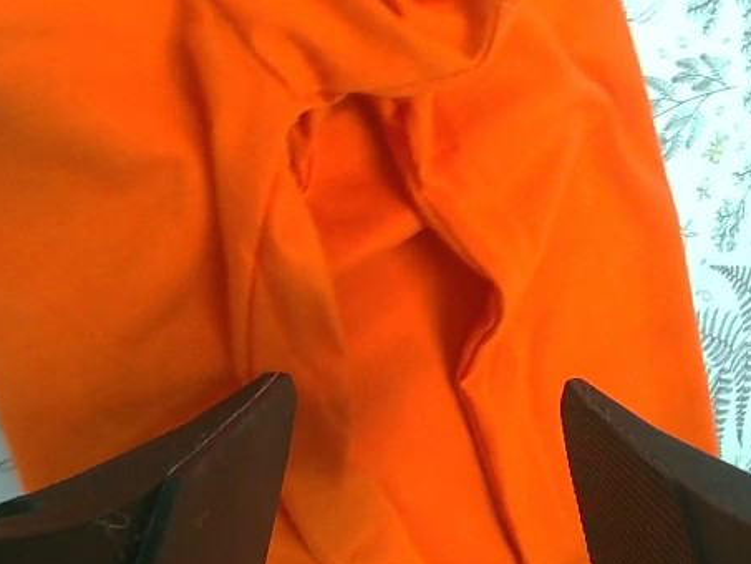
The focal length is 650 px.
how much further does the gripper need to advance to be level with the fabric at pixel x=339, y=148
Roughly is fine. 0.06 meters
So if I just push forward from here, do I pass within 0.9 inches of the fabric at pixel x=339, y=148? Nope
